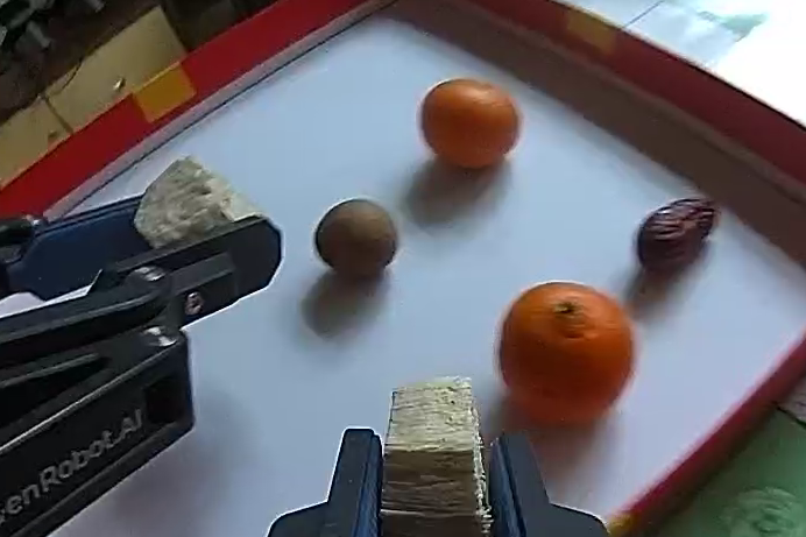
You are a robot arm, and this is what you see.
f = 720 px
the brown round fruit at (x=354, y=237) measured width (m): 0.024
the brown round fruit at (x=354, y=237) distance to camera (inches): 8.3
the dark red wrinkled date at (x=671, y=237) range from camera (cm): 19.1
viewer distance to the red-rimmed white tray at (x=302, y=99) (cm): 30.4
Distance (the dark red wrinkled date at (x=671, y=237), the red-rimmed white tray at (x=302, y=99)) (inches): 7.0
